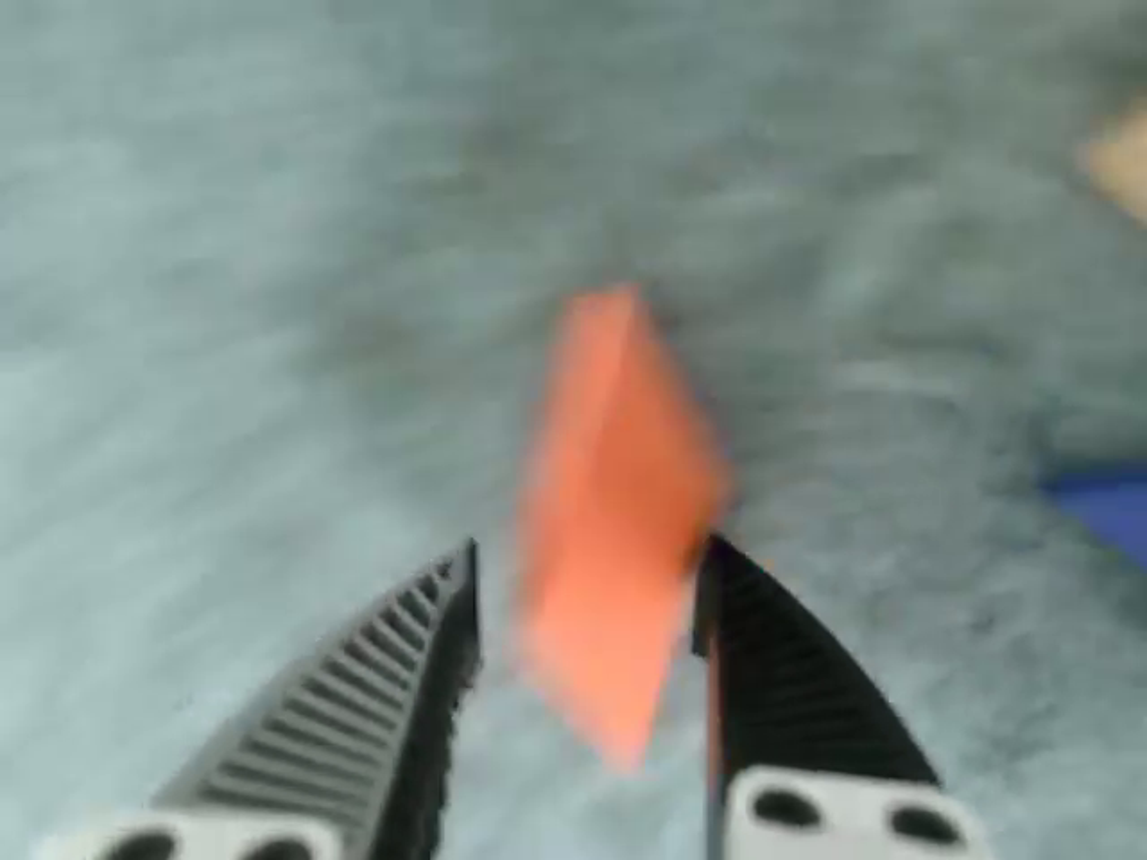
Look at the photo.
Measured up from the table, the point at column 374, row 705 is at 4.2 cm.
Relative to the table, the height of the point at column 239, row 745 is 4.9 cm.
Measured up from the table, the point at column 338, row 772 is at 5.2 cm.
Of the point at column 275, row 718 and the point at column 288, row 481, the point at column 288, row 481 is lower.
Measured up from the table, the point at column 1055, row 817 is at 0.0 cm.
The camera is 11.5 cm above the table.
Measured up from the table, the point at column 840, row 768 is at 4.9 cm.
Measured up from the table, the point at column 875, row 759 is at 4.7 cm.
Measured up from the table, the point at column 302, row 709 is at 4.3 cm.
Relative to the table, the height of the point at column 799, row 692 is 3.7 cm.
